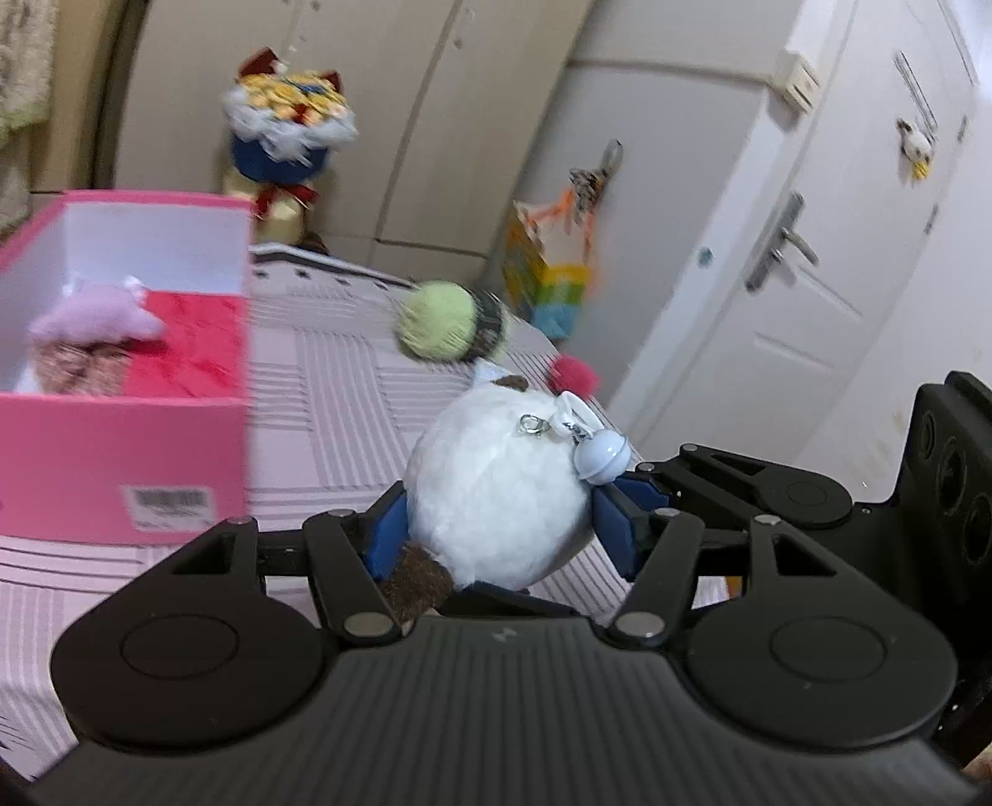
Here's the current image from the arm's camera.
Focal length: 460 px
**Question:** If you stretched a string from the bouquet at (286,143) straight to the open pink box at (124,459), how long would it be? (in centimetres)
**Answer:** Straight line: 69.1 centimetres.

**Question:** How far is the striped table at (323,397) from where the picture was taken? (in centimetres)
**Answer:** Approximately 36.8 centimetres.

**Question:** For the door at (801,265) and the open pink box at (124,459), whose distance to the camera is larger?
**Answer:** The door is further.

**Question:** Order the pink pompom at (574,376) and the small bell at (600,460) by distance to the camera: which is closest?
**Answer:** The small bell, it seems.

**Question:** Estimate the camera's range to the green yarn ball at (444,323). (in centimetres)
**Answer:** The depth is 43.1 centimetres.

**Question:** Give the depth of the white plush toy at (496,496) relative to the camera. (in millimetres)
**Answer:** 138 millimetres, roughly.

